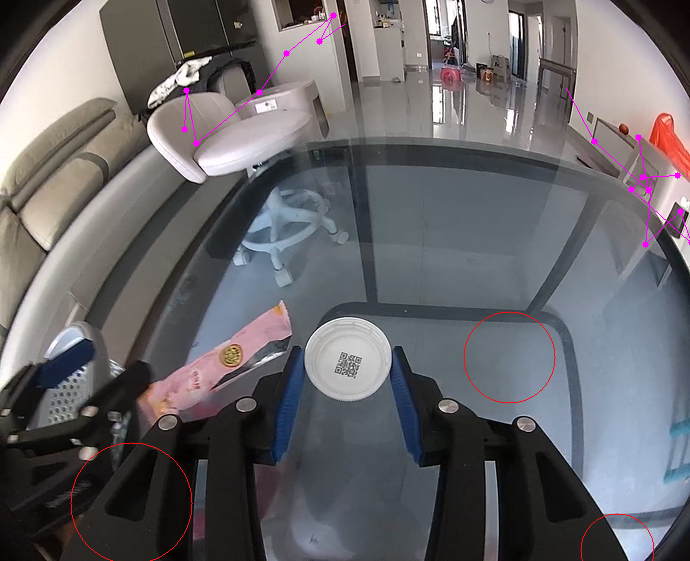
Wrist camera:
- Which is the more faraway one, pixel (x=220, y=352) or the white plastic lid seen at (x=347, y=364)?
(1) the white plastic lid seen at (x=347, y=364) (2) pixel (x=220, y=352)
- 2
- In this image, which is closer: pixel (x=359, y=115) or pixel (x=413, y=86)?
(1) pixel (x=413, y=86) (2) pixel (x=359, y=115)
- 2
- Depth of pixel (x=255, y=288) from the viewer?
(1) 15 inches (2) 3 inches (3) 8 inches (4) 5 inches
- 3
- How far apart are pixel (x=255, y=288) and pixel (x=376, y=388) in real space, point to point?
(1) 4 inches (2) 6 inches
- 2
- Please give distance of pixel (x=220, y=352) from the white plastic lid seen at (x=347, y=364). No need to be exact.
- 3 inches
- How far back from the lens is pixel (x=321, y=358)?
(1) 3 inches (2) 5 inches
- 2
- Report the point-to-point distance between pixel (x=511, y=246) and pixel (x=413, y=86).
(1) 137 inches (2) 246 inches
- 1
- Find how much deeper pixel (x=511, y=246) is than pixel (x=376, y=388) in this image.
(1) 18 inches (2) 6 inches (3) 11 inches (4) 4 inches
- 4
